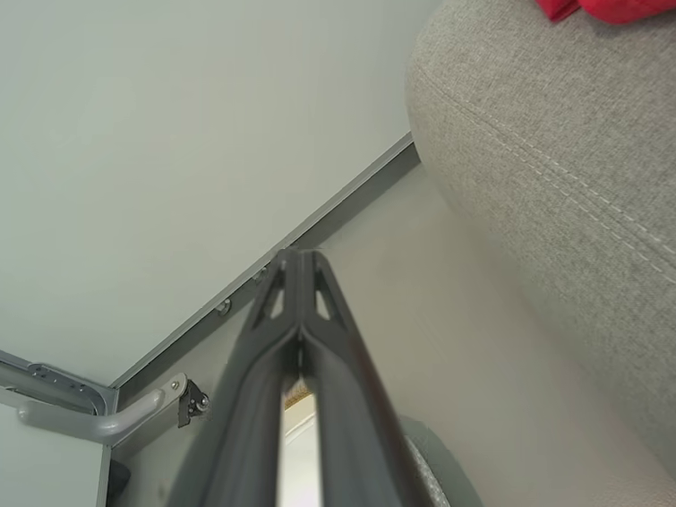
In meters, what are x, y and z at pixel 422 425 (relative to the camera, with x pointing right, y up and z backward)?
(0.097, -0.201, -0.541)

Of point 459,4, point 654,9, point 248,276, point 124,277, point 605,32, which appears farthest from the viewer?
point 248,276

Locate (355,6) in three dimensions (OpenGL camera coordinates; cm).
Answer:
(2.4, 32.4, -56.3)

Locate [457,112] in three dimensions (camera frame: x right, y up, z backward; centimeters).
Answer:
(7.9, 9.3, -29.5)

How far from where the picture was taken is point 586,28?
0.735 feet

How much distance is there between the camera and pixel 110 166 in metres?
0.59

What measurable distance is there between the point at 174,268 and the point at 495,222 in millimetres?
594

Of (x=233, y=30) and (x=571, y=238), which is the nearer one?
(x=571, y=238)

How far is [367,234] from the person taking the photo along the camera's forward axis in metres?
0.76

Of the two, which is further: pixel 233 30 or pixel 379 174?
pixel 379 174

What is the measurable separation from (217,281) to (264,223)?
14.8cm

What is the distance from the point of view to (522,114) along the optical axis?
24.5 cm

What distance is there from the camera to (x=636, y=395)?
0.714 feet

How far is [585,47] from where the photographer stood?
221 millimetres

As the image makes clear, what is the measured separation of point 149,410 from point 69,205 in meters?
0.38

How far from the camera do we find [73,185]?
593mm

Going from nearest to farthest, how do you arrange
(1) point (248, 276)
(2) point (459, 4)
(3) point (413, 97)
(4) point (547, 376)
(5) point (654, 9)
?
(5) point (654, 9)
(2) point (459, 4)
(3) point (413, 97)
(4) point (547, 376)
(1) point (248, 276)

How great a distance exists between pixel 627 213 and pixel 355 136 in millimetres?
527

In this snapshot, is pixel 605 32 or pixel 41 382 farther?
pixel 41 382

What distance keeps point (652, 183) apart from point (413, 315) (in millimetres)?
455

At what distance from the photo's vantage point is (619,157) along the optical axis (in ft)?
0.65

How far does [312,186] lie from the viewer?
2.360ft

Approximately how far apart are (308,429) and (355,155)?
411 mm
